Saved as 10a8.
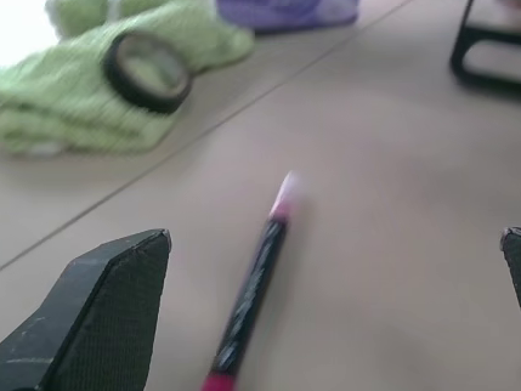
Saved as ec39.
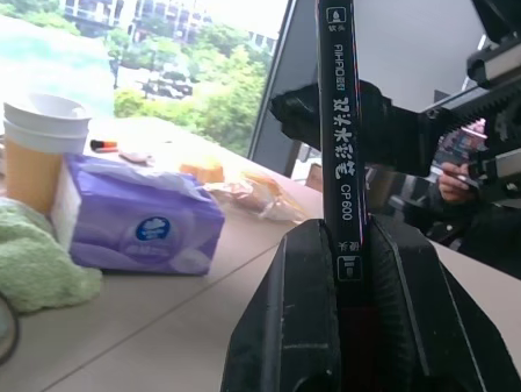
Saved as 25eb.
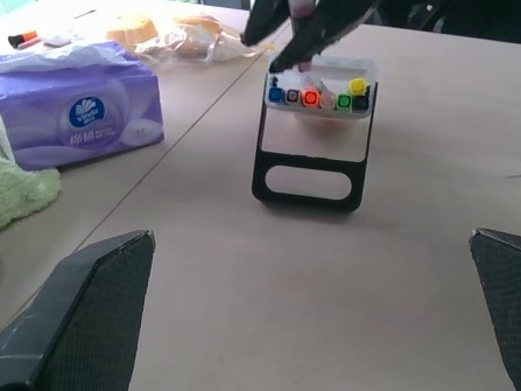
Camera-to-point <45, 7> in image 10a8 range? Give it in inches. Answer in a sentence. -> Its depth is about 13.6 inches.
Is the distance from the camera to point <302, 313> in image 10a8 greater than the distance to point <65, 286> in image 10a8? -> yes
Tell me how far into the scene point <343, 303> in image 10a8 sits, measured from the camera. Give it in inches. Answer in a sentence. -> Point <343, 303> in image 10a8 sits about 7.2 inches away.
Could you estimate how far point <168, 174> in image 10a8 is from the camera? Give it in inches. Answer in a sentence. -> It's 10.2 inches away.
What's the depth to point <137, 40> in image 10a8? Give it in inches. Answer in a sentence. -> Its depth is about 11.5 inches.
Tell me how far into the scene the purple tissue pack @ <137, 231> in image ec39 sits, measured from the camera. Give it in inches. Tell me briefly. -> About 13.8 inches.
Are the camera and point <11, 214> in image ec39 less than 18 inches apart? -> yes
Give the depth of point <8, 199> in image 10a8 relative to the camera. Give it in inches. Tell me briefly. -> Roughly 9.9 inches.
